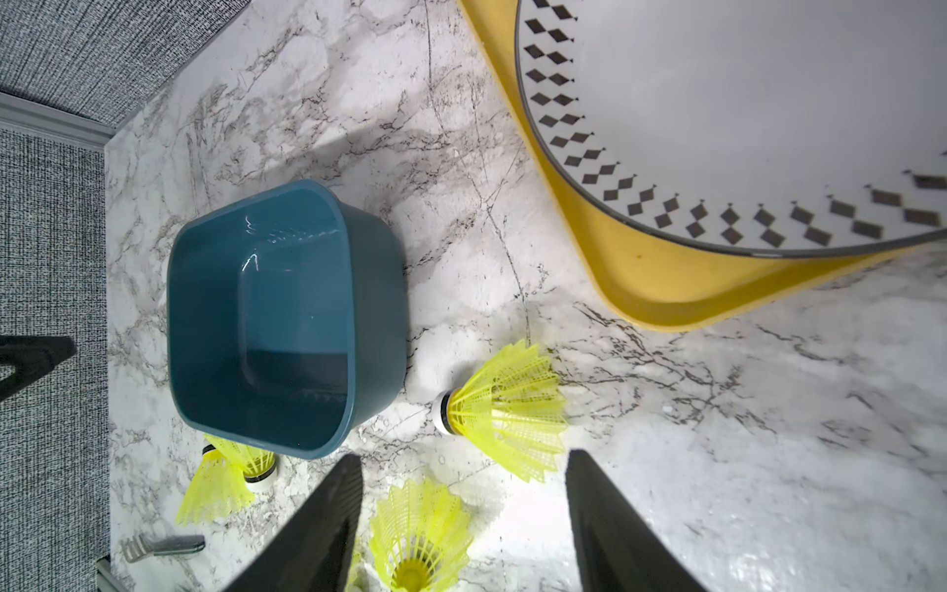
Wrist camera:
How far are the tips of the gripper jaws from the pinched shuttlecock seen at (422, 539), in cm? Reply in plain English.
The Euclidean distance from the gripper fingertips to the pinched shuttlecock seen at (422, 539) is 16.0 cm.
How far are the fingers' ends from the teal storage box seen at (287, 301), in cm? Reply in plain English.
From the end effector fingertips to the teal storage box seen at (287, 301) it is 28.3 cm.
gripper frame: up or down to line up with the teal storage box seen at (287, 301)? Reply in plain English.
In the gripper's own frame, the vertical direction toward the teal storage box seen at (287, 301) is down.
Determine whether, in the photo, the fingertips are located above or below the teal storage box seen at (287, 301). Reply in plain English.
The fingertips appear below the teal storage box seen at (287, 301) in the photo.
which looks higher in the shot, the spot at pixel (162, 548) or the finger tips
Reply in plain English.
The finger tips are higher in the shot.
